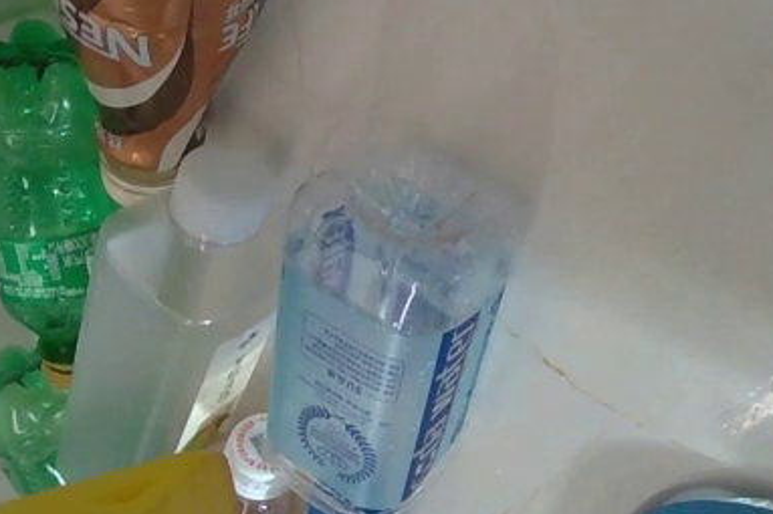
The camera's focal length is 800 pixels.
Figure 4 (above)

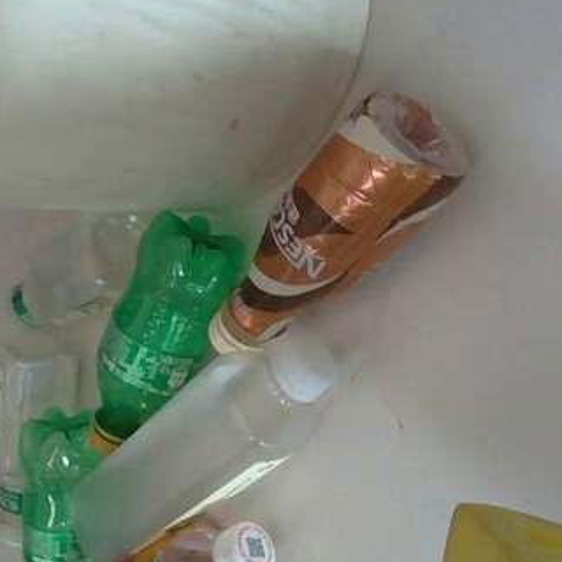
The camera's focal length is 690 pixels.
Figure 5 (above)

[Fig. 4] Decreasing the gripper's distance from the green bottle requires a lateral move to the left.
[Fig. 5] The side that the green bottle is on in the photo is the left.
